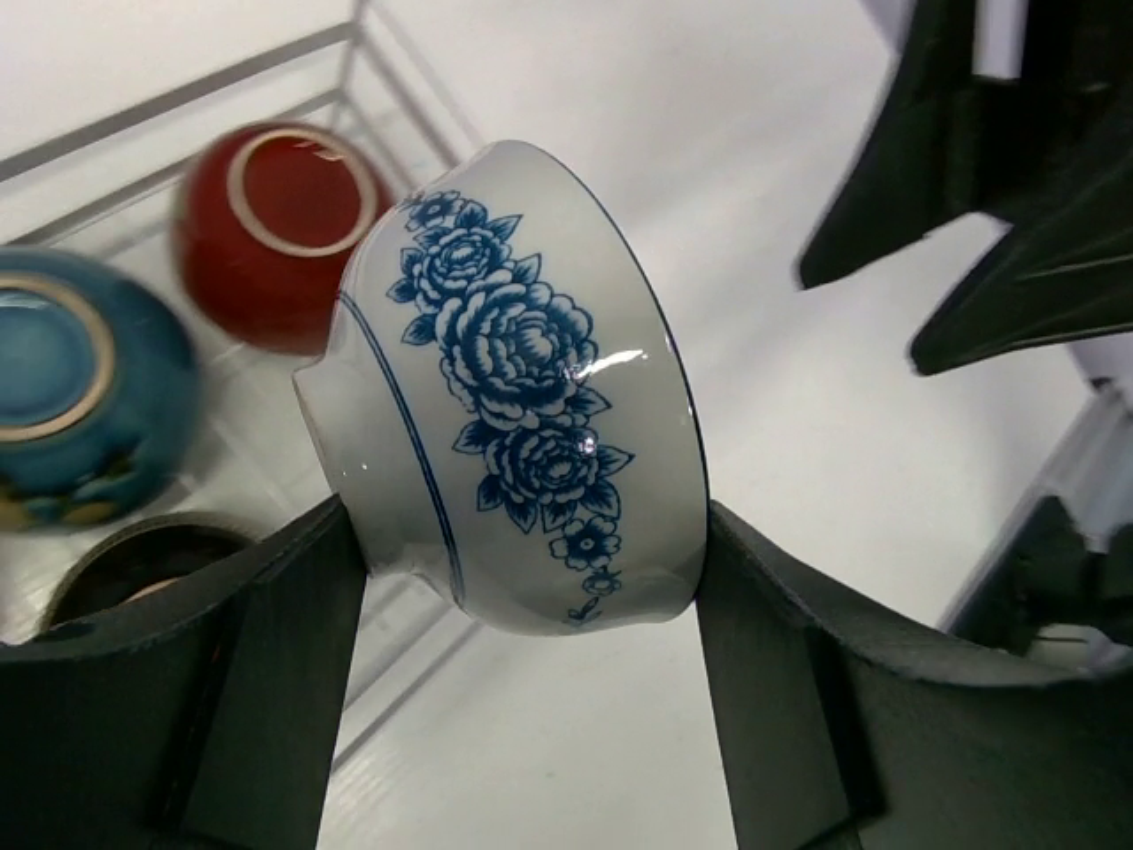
(1) If this image were projected onto a see-through screen, is the dish rack at (89,193) on the left or right for viewers behind the screen? Answer in JSON.
Solution: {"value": "right"}
(2) After a quarter turn to the left, which edge would the red bowl at (277,204) be closer to, the top or bottom? Answer in JSON.
Solution: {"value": "bottom"}
(3) To put the dish rack at (89,193) dead centre, is aiming the camera a bit more to the right the correct fix? Answer in JSON.
Solution: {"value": "no"}
